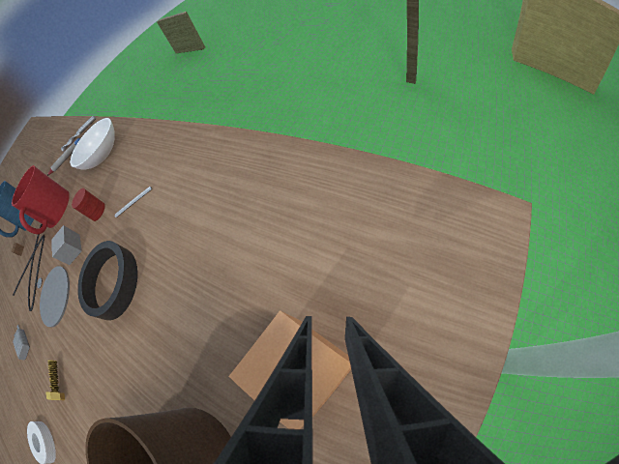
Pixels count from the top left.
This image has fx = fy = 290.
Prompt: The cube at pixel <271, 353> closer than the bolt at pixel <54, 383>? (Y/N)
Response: Y

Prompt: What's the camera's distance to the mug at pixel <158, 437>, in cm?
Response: 13.4

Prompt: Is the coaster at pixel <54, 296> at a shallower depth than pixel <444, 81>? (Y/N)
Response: Y

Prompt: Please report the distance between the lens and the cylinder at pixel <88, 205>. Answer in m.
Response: 0.323

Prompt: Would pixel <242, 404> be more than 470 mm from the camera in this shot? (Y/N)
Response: N

